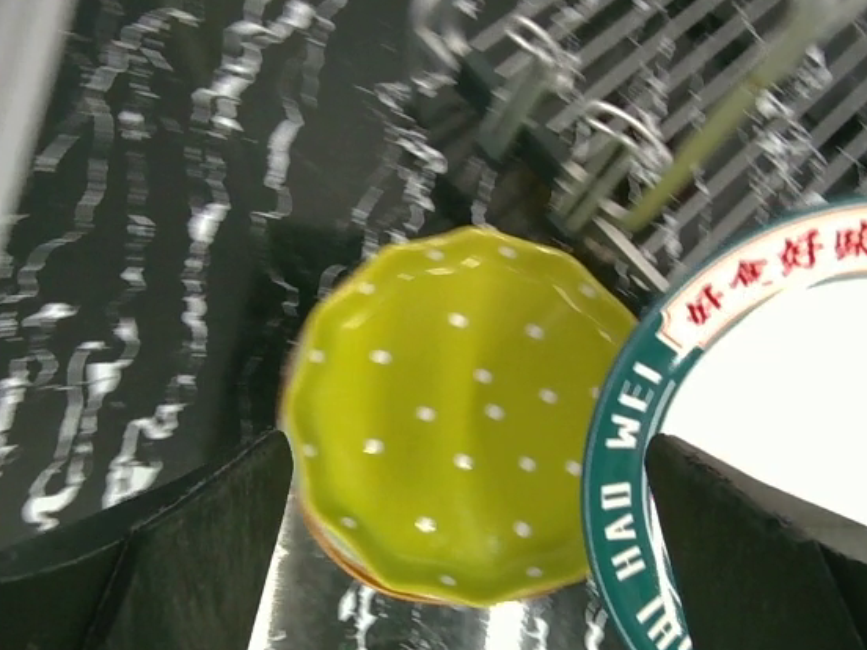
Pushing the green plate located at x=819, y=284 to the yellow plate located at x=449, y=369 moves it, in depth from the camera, farther
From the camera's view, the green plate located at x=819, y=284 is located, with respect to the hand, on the right.
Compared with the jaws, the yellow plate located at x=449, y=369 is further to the left in the image.
